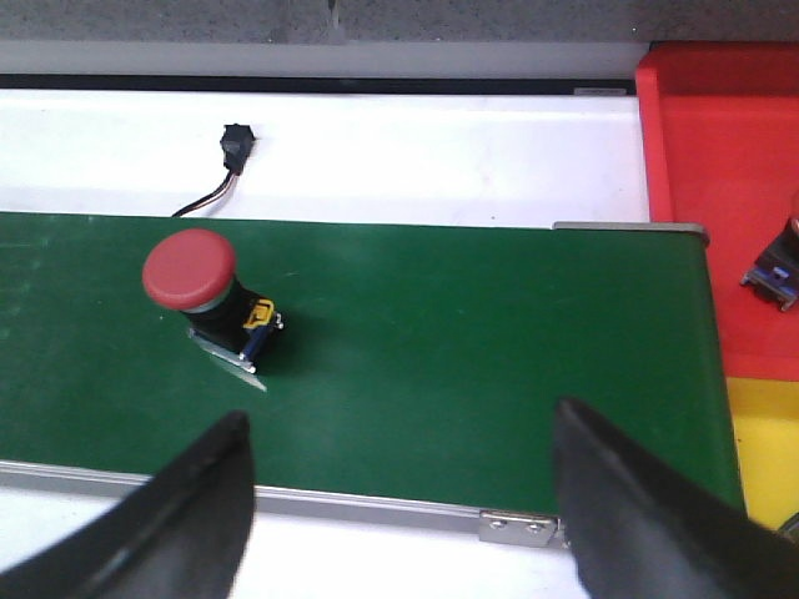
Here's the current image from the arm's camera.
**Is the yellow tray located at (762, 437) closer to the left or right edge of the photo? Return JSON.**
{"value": "right"}

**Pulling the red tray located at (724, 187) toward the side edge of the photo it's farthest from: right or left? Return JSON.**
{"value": "left"}

